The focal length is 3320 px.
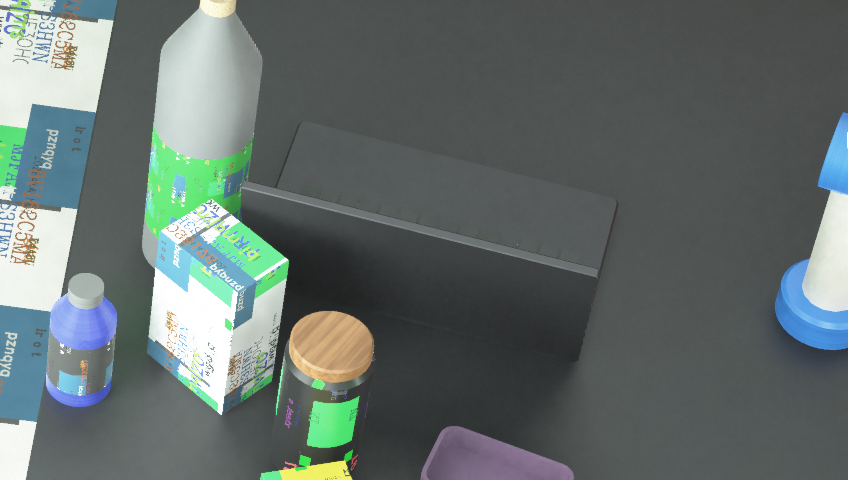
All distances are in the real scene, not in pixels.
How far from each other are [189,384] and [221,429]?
5.3 centimetres

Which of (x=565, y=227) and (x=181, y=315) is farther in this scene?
(x=565, y=227)

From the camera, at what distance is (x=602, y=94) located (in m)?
3.225

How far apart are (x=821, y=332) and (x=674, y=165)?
10.07 inches

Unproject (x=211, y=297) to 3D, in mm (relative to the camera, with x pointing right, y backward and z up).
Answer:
(-179, -2796, -48)

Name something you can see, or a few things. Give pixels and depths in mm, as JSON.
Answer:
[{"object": "bottle", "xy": [202, 119], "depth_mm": 2836}, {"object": "jar", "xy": [323, 392], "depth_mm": 2738}]

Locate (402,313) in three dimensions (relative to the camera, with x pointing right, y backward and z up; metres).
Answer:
(-0.019, -2.968, -0.066)

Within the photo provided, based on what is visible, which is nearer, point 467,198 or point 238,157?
point 238,157

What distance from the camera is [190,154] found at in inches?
112.91

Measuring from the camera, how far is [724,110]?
3.232 metres

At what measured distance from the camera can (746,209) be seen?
3.139 meters

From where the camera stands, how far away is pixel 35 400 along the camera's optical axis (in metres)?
3.727

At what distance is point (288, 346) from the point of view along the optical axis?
276.1 centimetres

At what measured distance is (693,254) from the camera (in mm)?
3088

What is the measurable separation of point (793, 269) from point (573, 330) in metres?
0.254

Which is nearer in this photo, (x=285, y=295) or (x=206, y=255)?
(x=206, y=255)

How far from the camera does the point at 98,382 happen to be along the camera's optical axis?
9.342 ft

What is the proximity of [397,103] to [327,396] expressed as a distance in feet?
1.679
